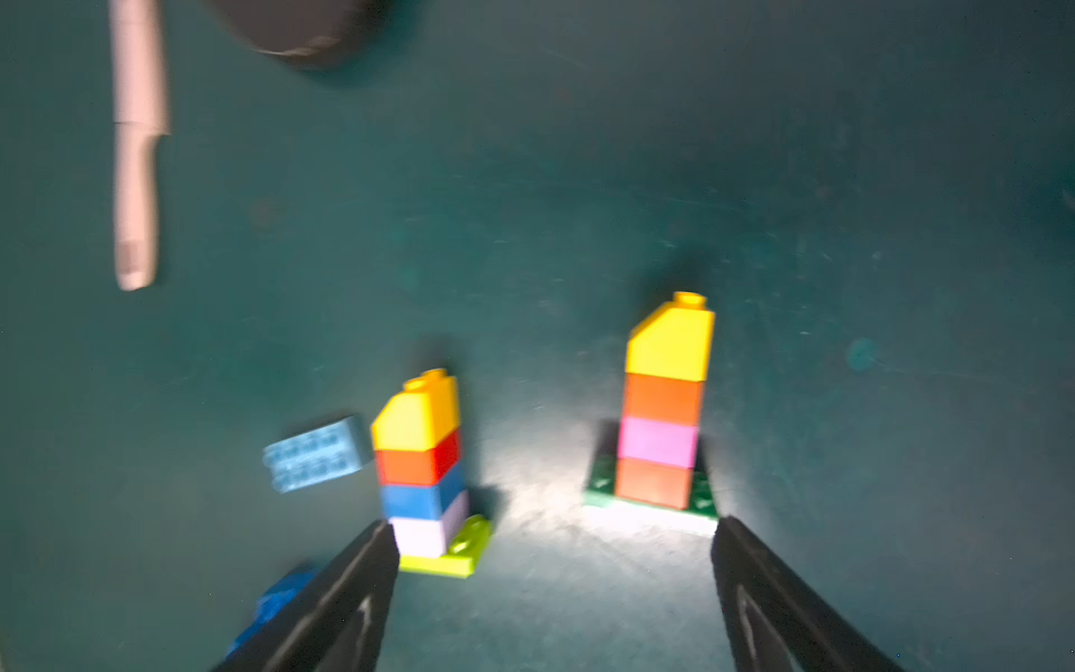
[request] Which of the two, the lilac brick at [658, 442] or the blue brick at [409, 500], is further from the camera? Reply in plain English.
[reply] Of the lilac brick at [658, 442] and the blue brick at [409, 500], the camera is farther from the blue brick.
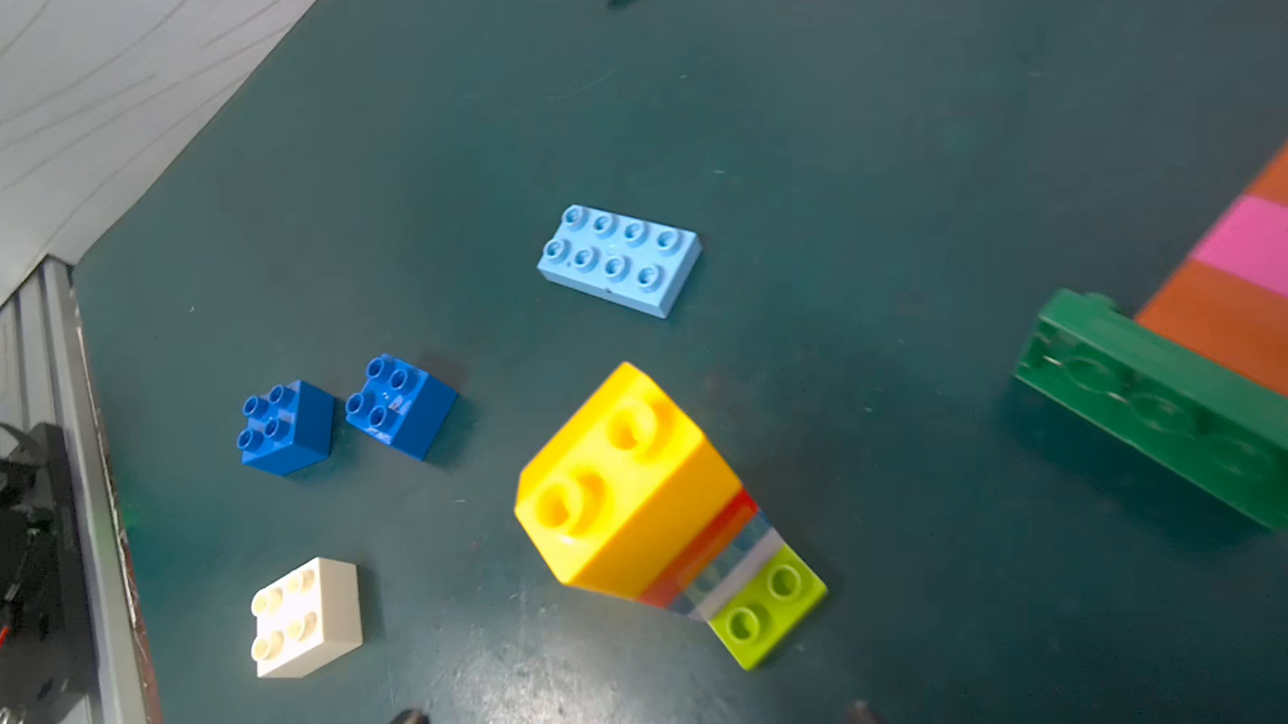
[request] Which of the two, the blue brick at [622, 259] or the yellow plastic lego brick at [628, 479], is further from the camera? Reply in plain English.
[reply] Of the blue brick at [622, 259] and the yellow plastic lego brick at [628, 479], the camera is farther from the blue brick.
